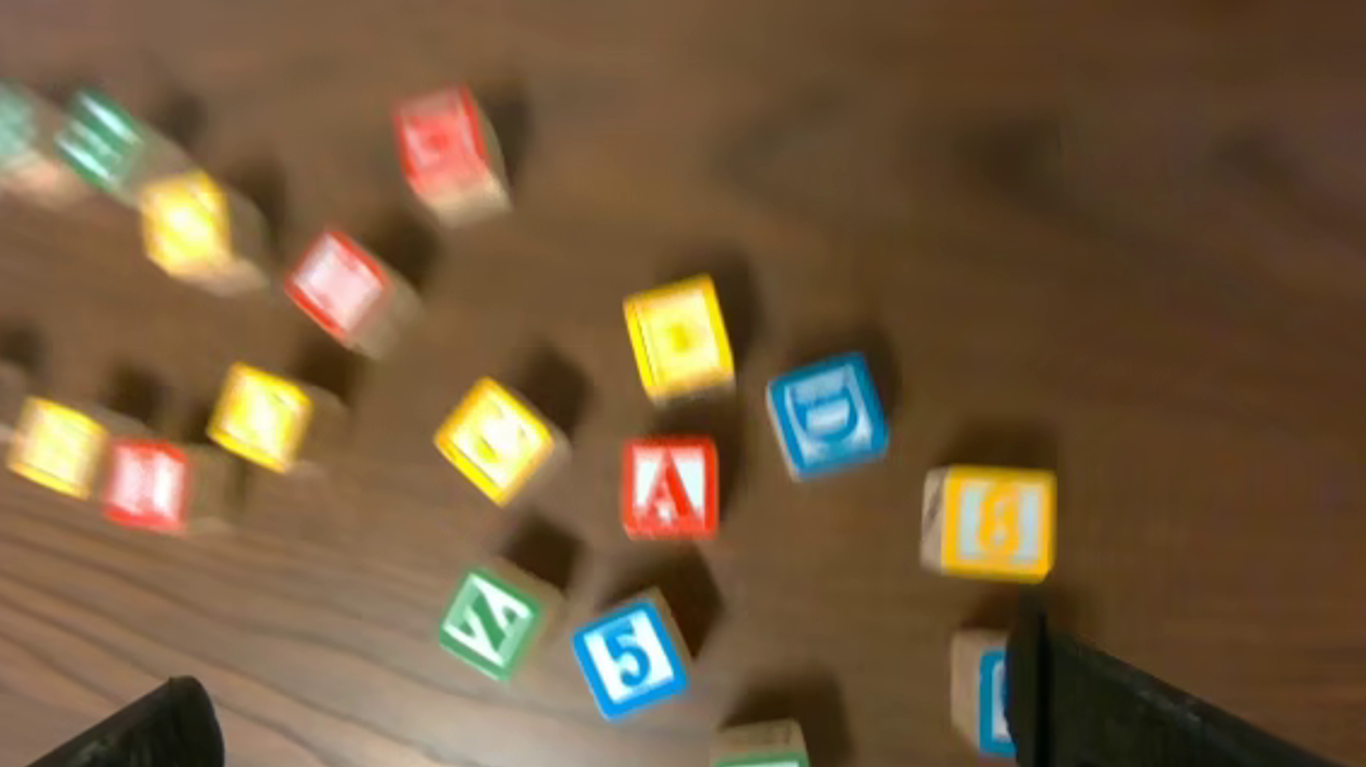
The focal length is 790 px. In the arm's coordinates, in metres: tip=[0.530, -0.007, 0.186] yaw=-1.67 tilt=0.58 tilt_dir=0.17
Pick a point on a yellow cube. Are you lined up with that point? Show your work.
Yellow cube: at (681, 348)
Where the gripper would land: (680, 598)
Gap right in the image ≈ 0.003 m
Gap up in the image ≈ 0.083 m
Image right, in the arm's axes = (cos(yaw), sin(yaw)) = (cos(-1.67), sin(-1.67)) = (-0.099, -0.995)
Image up, in the arm's axes = (-sin(yaw), cos(yaw)) = (0.995, -0.099)
Move = gap right · image right + gap up · image up = 0.003 · (-0.099, -0.995) + 0.083 · (0.995, -0.099) = (0.082, -0.011) m
Target = tip + move = (0.530, -0.007) + (0.082, -0.011) = (0.612, -0.018) m
Distance to move = √(0.082² + (-0.011)²) = 0.083 m
Lined up (within 0.02 m)? 0.083 ≥ 0.02, so no
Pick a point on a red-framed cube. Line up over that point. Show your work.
Red-framed cube: at (672, 483)
Where the gripper would land: (680, 598)
Gap right in the image ≈ -0.001 m
Gap up in the image ≈ 0.039 m
Image right, in the arm's axes = (cos(yaw), sin(yaw)) = (cos(-1.67), sin(-1.67)) = (-0.099, -0.995)
Image up, in the arm's axes = (-sin(yaw), cos(yaw)) = (0.995, -0.099)
Move = gap right · image right + gap up · image up = -0.001 · (-0.099, -0.995) + 0.039 · (0.995, -0.099) = (0.039, -0.003) m
Target = tip + move = (0.530, -0.007) + (0.039, -0.003) = (0.569, -0.010) m
Distance to move = √(0.039² + (-0.003)²) = 0.039 m
Lined up before the move (within 0.02 m)? 0.039 ≥ 0.02, so no
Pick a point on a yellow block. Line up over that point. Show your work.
Yellow block: at (259, 423)
Where the gripper would land: (680, 598)
Gap right in the image ≈ -0.150 m
Gap up in the image ≈ 0.060 m
Image right, in the arm's axes = (cos(yaw), sin(yaw)) = (cos(-1.67), sin(-1.67)) = (-0.099, -0.995)
Image up, in the arm's axes = (-sin(yaw), cos(yaw)) = (0.995, -0.099)
Move = gap right · image right + gap up · image up = -0.150 · (-0.099, -0.995) + 0.060 · (0.995, -0.099) = (0.075, 0.143) m
Target = tip + move = (0.530, -0.007) + (0.075, 0.143) = (0.605, 0.136) m
Distance to move = √(0.075² + 0.143²) = 0.161 m
Lined up before the move (within 0.02 m)? 0.161 ≥ 0.02, so no
